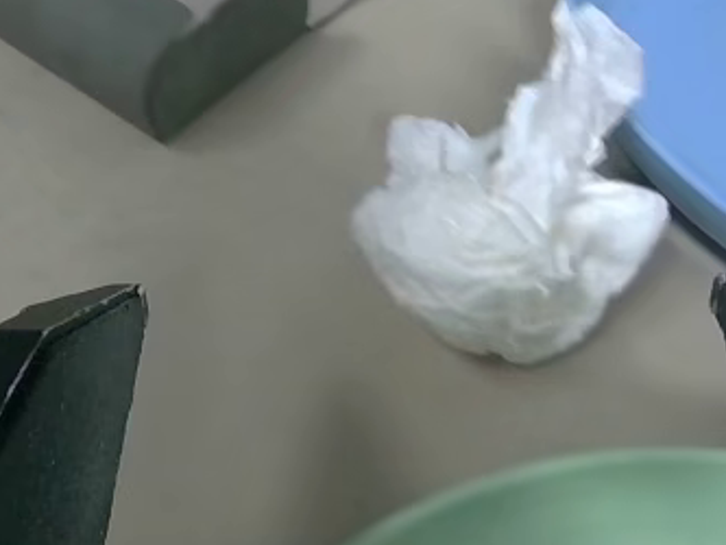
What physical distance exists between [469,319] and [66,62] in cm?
10.5

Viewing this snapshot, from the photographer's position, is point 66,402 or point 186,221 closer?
point 66,402

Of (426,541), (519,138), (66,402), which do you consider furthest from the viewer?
(519,138)

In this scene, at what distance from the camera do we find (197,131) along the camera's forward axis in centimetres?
19.4

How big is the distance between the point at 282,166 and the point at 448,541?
0.095m

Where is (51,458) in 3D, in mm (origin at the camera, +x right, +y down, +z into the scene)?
(-27, 16, 75)

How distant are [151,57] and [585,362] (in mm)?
105

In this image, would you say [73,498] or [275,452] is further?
[275,452]

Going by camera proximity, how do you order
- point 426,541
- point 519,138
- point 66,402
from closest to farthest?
point 66,402, point 426,541, point 519,138

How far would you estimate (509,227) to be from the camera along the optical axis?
149 millimetres

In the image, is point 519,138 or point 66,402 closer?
point 66,402

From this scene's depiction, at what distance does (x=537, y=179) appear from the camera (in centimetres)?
15.1

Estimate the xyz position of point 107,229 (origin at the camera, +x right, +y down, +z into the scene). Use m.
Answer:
(-0.053, -0.009, 0.176)

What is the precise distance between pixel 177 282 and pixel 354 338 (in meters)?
0.037

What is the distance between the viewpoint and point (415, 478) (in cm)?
15.3

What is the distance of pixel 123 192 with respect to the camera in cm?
18.2

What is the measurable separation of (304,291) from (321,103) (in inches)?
2.13

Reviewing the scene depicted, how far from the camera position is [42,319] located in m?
0.084

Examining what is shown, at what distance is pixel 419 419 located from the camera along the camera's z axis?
160 mm

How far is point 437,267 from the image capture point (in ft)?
0.494

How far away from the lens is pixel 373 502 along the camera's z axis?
14.9 centimetres

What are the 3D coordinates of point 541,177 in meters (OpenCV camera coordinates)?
(0.031, -0.017, 0.151)

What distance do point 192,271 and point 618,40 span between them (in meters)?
0.092
